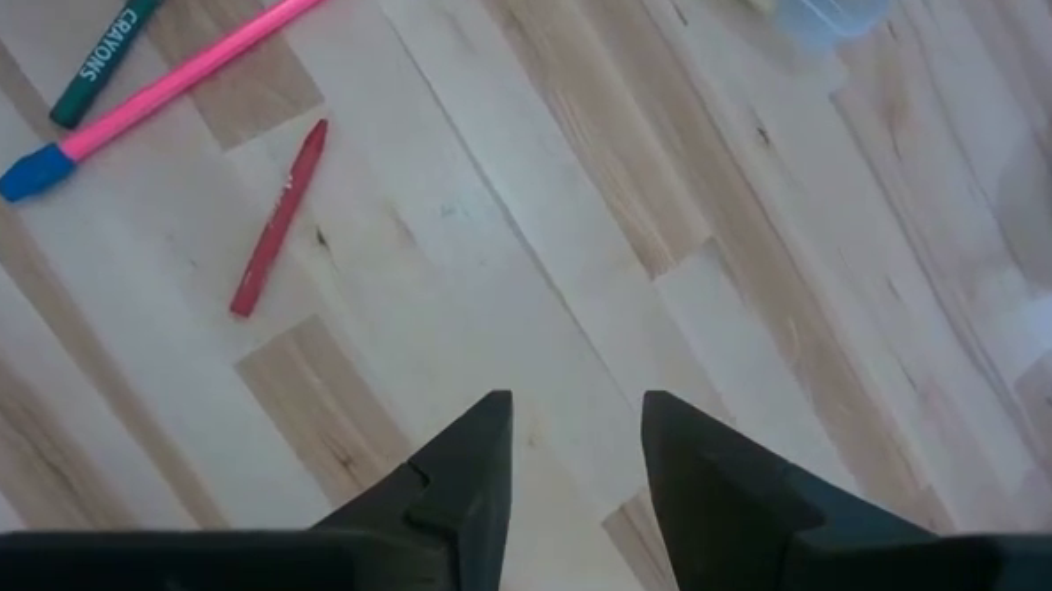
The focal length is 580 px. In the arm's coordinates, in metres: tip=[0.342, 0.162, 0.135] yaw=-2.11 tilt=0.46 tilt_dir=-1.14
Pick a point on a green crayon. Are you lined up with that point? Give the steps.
Green crayon: at (109, 55)
Where the gripper would land: (454, 361)
Offset right in the picture ≈ -0.134 m
Offset up in the picture ≈ 0.118 m
Picture right, in the arm's axes = (cos(yaw), sin(yaw)) = (cos(-2.11), sin(-2.11)) = (-0.513, -0.858)
Picture up, in the arm's axes = (-sin(yaw), cos(yaw)) = (0.858, -0.513)
Move = offset right * picture right + offset up * picture up = -0.134 * (-0.513, -0.858) + 0.118 * (0.858, -0.513) = (0.170, 0.054) m
Target = tip + move = (0.342, 0.162) + (0.170, 0.054) = (0.512, 0.216) m
Distance to move = sqrt(0.170^2 + 0.054^2) = 0.178 m
Lined up (within 0.02 m)? 0.178 >= 0.02, so no
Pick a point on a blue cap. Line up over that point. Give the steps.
Blue cap: at (34, 173)
Where the gripper would land: (454, 361)
Offset right in the picture ≈ -0.155 m
Offset up in the picture ≈ 0.070 m
Picture right, in the arm's axes = (cos(yaw), sin(yaw)) = (cos(-2.11), sin(-2.11)) = (-0.513, -0.858)
Picture up, in the arm's axes = (-sin(yaw), cos(yaw)) = (0.858, -0.513)
Move = offset right * picture right + offset up * picture up = -0.155 * (-0.513, -0.858) + 0.070 * (0.858, -0.513) = (0.140, 0.097) m
Target = tip + move = (0.342, 0.162) + (0.140, 0.097) = (0.482, 0.259) m
Distance to move = sqrt(0.140^2 + 0.097^2) = 0.170 m
Already lined up (within 0.02 m)? 0.170 >= 0.02, so no
